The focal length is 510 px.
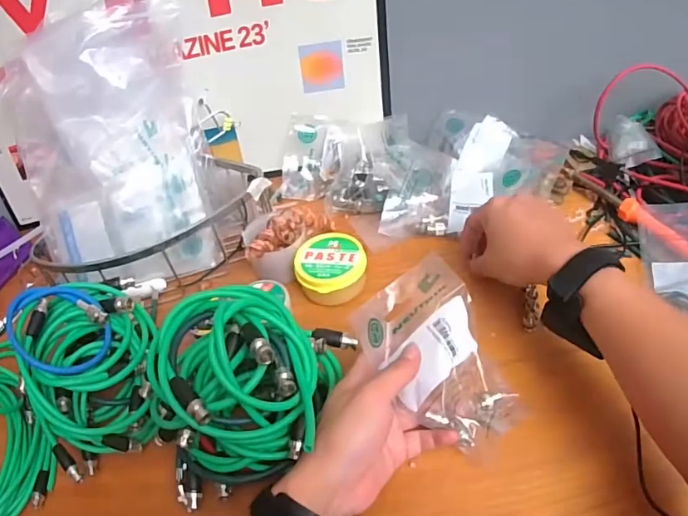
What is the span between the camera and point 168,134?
54.9 cm

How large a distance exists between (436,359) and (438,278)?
0.251 ft

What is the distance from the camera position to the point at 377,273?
54.3 cm

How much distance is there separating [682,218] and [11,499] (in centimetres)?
77.6

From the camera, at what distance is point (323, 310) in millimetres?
527

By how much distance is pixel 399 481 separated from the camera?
36.8 cm

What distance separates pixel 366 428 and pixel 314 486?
51 mm

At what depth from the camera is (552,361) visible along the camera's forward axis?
43.0cm

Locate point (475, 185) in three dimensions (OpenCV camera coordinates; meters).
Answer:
(0.152, -0.086, 0.581)

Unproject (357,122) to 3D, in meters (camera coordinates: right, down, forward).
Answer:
(0.014, -0.172, 0.635)

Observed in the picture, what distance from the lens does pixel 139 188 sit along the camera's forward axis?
51.5 centimetres

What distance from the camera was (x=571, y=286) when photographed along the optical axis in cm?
34.9

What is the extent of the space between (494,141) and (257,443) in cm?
47.0

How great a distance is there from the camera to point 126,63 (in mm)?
481

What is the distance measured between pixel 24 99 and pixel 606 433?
696mm

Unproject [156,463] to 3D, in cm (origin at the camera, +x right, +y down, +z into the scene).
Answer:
(-17.0, 17.5, 40.0)

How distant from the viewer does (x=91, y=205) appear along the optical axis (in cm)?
51.2

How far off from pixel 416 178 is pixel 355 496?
0.376 metres
